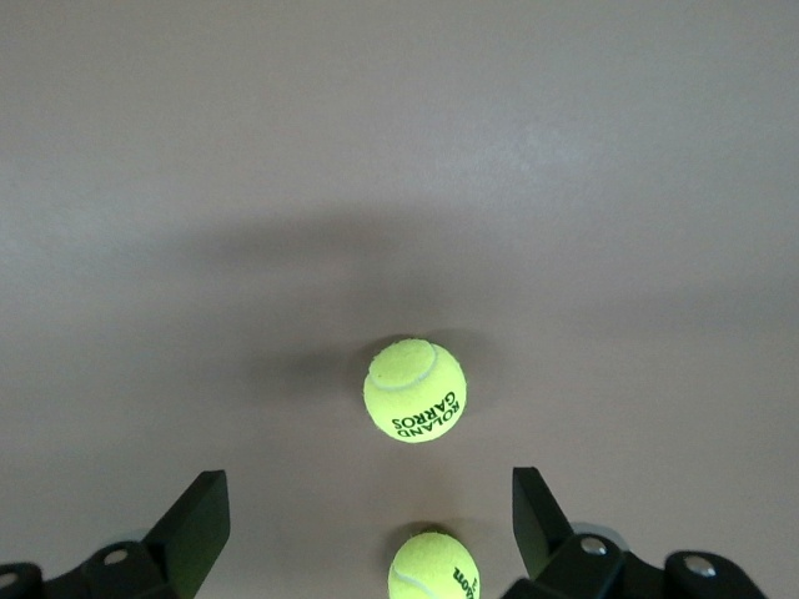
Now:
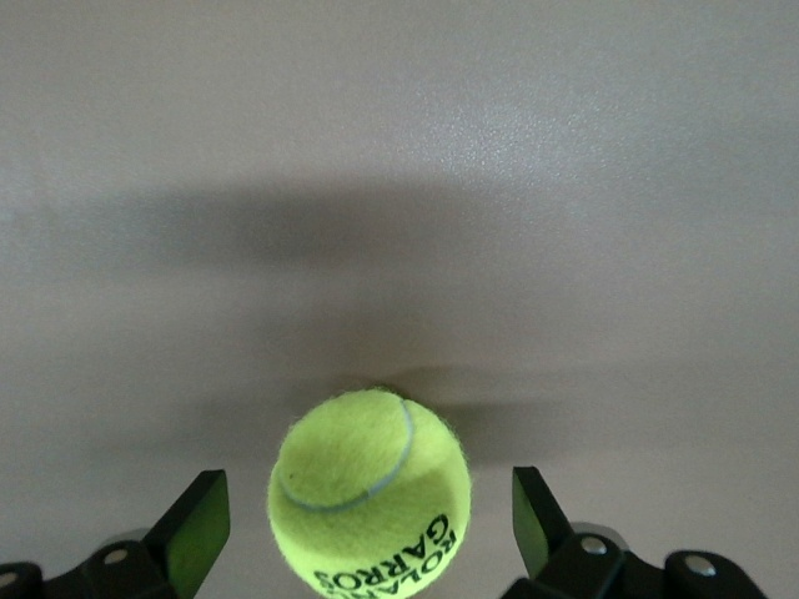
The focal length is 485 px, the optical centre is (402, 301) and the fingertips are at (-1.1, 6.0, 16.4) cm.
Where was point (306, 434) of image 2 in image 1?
[384, 358]
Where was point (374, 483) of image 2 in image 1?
[419, 376]
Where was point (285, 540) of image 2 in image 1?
[377, 407]
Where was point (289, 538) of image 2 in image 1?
[380, 405]
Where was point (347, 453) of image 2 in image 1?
[406, 364]
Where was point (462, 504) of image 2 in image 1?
[462, 390]
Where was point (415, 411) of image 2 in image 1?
[436, 347]
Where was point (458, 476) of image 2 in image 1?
[460, 377]
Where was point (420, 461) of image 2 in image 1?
[440, 368]
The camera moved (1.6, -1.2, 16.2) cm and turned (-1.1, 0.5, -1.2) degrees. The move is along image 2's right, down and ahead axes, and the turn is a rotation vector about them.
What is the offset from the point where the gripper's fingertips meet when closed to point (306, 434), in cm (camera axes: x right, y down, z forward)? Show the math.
In image 1: (384, 358)
Lens distortion: small
Without the rotation = (384, 358) rotated by (1.1, -0.5, 1.2) degrees = (379, 348)
Disparity in y = 348 - 434 = -86 px
Pixels from centre = 348 - 301 = 47 px
Depth = (focal length * move down - pixels from centre * move ahead) / disparity = (485 * (-1.2) - 47 * 16.2) / (-86) = (-582 - 761.4) / (-86) = -1343.4 / (-86) = 15.6 cm
Right of the camera = (x - centre x) * depth / focal length = (306 - 402) * 15.6 / 485 = -3.1 cm
Down from the camera = (y - centre y) * depth / focal length = (434 - 301) * 15.6 / 485 = 4.3 cm
Offset = (right, down, depth) - fingertips = (-3.1, 4.3, 15.6) - (-1.1, 6.0, 16.4) = (-2.0, -1.7, -0.8) cm
If I closed now, would that point be between the fingertips? maybe
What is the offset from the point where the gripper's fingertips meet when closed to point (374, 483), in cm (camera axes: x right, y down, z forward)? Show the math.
In image 1: (419, 376)
Lens distortion: small
Without the rotation = (419, 376) rotated by (1.1, -0.5, 1.2) degrees = (413, 367)
Disparity in y = 367 - 483 = -116 px
Pixels from centre = 367 - 301 = 66 px
Depth = (focal length * move down - pixels from centre * move ahead) / disparity = (485 * (-1.2) - 66 * 16.2) / (-116) = (-582 - 1069.2) / (-116) = -1651.2 / (-116) = 14.2 cm
Right of the camera = (x - centre x) * depth / focal length = (374 - 402) * 14.2 / 485 = -0.8 cm
Down from the camera = (y - centre y) * depth / focal length = (483 - 301) * 14.2 / 485 = 5.3 cm
Offset = (right, down, depth) - fingertips = (-0.8, 5.3, 14.2) - (-1.1, 6.0, 16.4) = (0.3, -0.7, -2.2) cm
If I closed now, would that point be between the fingertips? yes
